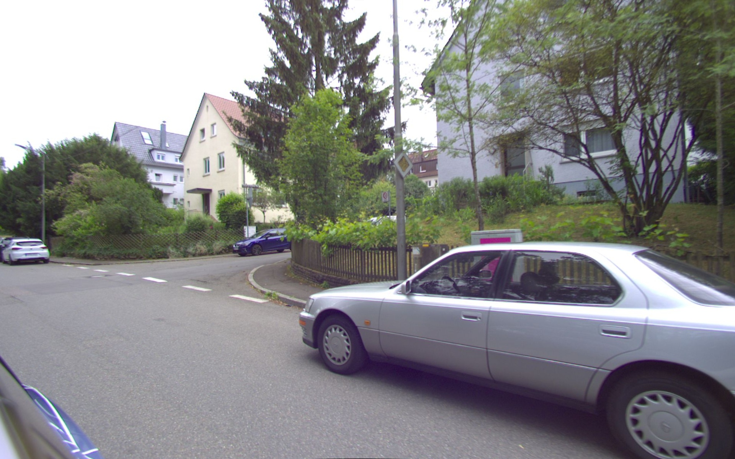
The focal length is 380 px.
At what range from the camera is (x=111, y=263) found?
20.5 meters

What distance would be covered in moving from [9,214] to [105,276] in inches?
1054

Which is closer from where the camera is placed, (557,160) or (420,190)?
(557,160)

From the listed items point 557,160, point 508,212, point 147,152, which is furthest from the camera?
point 147,152

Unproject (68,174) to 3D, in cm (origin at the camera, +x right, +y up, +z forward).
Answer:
(-2291, 412, 2984)

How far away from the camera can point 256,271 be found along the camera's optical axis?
539 inches

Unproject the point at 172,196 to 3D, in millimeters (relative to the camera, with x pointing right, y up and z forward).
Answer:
(-23248, 3736, 46958)

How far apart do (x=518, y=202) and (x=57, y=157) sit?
34.3m

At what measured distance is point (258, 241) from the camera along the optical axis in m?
21.2

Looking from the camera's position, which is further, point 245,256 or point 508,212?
point 245,256

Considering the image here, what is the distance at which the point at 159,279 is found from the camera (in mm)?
12603

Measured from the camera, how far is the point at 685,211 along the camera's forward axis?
32.4 ft

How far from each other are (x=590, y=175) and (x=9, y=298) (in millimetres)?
18458

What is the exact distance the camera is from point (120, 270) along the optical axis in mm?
16418

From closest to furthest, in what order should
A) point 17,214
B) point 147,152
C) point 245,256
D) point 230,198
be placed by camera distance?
point 245,256, point 230,198, point 17,214, point 147,152

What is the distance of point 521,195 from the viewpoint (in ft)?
41.9

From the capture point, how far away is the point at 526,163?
52.1 ft

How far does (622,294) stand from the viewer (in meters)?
3.79

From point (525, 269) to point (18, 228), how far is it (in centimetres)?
4482

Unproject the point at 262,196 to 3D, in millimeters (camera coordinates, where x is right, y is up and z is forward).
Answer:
(-6804, 2085, 25997)

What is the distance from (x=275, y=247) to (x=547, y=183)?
14609 mm

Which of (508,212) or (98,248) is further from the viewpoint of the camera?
(98,248)

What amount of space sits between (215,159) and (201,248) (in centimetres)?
1115
